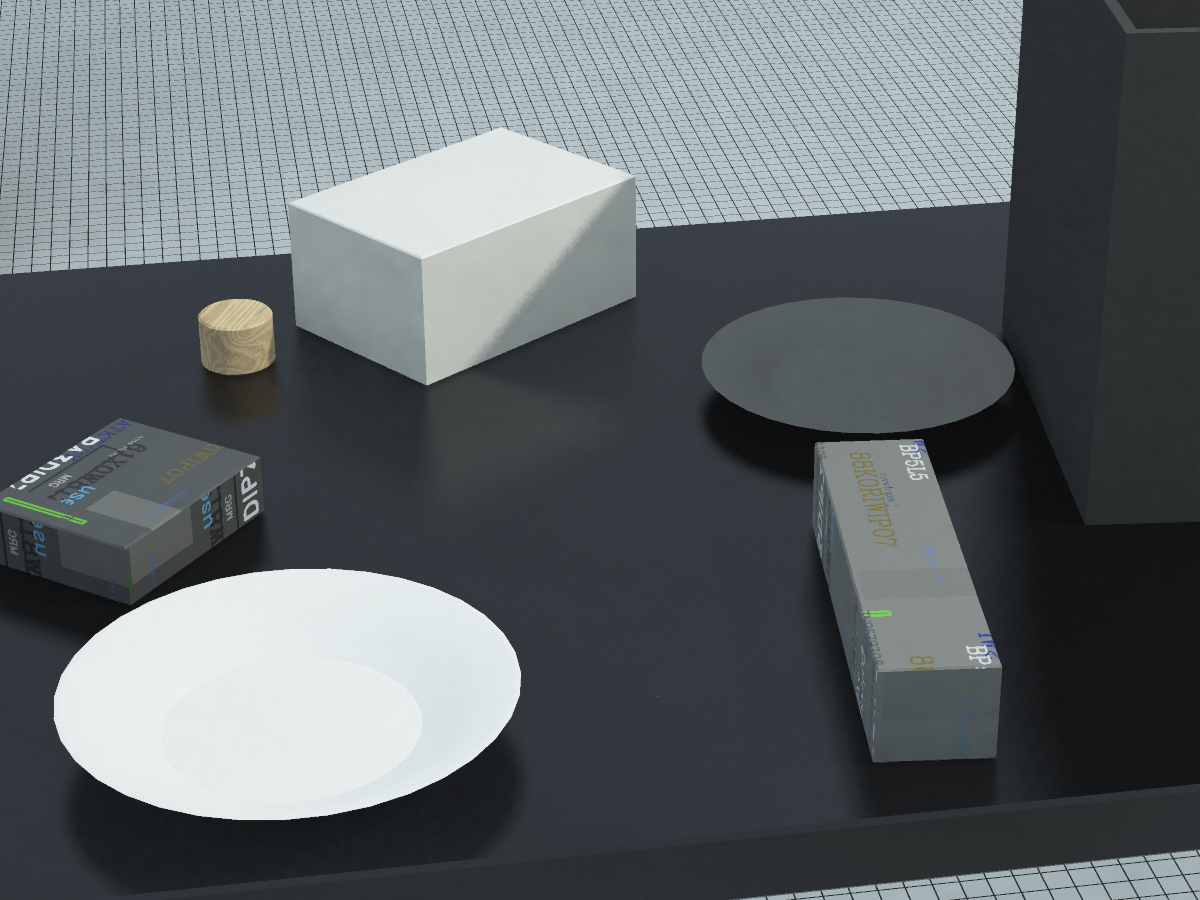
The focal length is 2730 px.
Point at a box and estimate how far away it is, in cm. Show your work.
Pixel: (463, 253)
Opposite edges: (295, 316), (635, 195)
Apparent span = sqrt((635 - 295)^2 + (316 - 195)^2) = 361 px
True span ≈ 17.8 cm
Depth = focal length * true span / apparent span = 2730 * 17.8 / 361 = 134.6 cm
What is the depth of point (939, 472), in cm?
121.3
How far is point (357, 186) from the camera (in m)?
1.341
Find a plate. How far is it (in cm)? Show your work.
Pixel: (858, 365)
Opposite edges: (702, 365), (1013, 365)
Apparent span = 1013 - 702 = 311 px
True span ≈ 14.5 cm
Depth = focal length * true span / apparent span = 2730 * 14.5 / 311 = 127.3 cm
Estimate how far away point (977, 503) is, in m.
1.187
